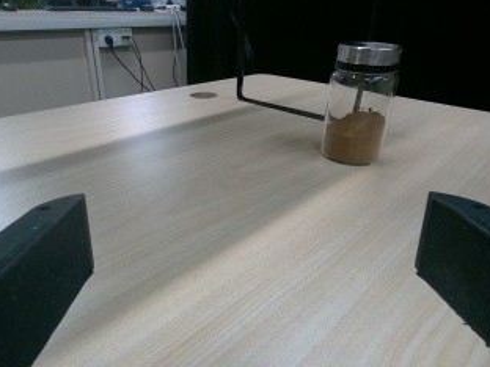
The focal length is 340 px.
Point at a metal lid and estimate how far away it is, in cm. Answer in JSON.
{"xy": [372, 54], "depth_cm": 28.5}
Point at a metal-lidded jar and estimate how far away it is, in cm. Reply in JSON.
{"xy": [363, 79], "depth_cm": 29.6}
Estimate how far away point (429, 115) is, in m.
0.496
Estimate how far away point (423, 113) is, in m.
0.507
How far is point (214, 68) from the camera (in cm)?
160.6
